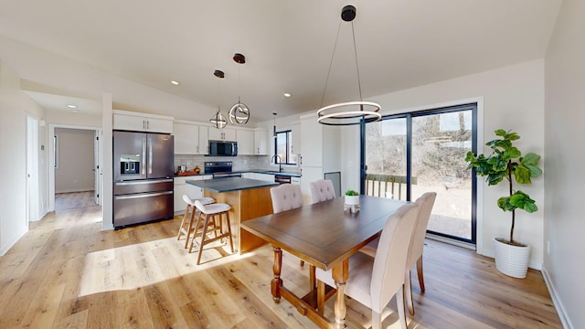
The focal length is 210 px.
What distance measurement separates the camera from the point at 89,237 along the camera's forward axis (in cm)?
345

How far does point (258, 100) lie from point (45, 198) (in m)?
5.22

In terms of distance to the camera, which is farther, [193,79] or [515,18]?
[193,79]

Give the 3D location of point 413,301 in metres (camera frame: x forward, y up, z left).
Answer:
(1.98, -1.28, -1.14)

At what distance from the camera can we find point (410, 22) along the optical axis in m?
2.08

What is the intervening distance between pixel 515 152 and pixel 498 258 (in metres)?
1.25

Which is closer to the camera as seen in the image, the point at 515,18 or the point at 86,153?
the point at 515,18

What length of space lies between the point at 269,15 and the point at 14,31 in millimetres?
3769

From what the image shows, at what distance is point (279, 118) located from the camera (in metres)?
5.86

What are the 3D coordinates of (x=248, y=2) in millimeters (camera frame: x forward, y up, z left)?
(2123, 1635, 447)

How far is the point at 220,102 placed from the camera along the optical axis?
5207mm

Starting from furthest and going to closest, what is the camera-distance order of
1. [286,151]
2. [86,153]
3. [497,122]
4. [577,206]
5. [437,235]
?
1. [86,153]
2. [286,151]
3. [437,235]
4. [497,122]
5. [577,206]

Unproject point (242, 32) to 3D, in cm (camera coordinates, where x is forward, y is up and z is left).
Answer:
(257, 161, 61)

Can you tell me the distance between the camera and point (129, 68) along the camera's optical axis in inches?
151

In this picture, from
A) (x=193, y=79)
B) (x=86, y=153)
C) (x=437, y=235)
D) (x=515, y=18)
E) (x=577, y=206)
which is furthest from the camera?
(x=86, y=153)

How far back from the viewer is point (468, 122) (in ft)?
9.95

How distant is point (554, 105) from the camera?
6.74 feet

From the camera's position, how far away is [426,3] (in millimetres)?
1860

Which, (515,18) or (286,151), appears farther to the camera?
(286,151)

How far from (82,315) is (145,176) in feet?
9.07

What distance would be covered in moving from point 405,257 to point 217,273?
1988 mm

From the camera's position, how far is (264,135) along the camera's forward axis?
6098mm

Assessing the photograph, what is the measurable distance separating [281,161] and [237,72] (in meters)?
2.76
